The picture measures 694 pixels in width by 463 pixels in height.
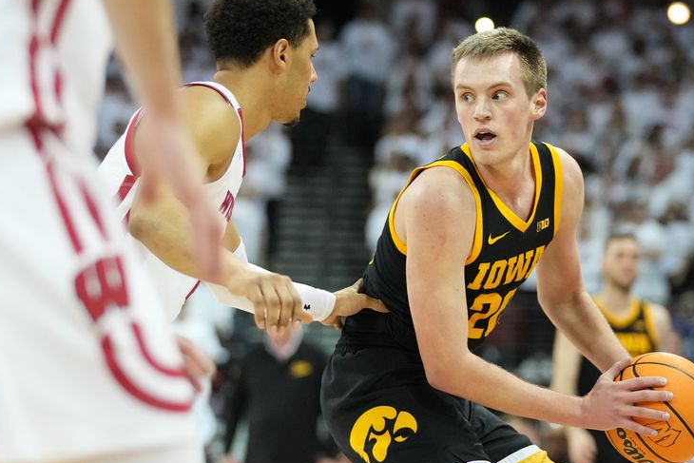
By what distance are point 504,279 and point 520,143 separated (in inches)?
19.4

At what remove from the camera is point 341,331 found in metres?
8.58

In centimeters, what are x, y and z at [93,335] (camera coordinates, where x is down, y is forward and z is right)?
(17, 363, -42)

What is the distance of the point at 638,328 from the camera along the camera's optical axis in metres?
14.0

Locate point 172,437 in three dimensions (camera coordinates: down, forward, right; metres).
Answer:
(0.34, 3.67, -0.29)

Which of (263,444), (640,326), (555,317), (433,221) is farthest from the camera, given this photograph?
(263,444)

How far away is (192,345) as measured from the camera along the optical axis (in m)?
4.62

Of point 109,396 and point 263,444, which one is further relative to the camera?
point 263,444

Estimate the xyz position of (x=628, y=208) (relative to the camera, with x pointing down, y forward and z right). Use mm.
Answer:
(-250, 24162, 3084)

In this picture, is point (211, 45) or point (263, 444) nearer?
point (211, 45)

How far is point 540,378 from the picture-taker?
21138 mm

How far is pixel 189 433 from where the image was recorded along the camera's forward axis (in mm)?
3736

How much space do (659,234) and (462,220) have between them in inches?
662

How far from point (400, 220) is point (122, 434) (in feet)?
14.0

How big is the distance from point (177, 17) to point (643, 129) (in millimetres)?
8883

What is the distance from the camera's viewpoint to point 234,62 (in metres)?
8.40

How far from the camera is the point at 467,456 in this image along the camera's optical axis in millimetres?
7418

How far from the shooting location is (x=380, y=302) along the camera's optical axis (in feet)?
26.7

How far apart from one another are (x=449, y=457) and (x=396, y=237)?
898 millimetres

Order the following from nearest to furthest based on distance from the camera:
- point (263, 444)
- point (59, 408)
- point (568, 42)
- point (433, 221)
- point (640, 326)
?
1. point (59, 408)
2. point (433, 221)
3. point (640, 326)
4. point (263, 444)
5. point (568, 42)

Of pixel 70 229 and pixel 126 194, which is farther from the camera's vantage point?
pixel 126 194

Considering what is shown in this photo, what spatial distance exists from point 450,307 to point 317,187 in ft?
74.6

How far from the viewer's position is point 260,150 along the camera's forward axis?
2786 cm
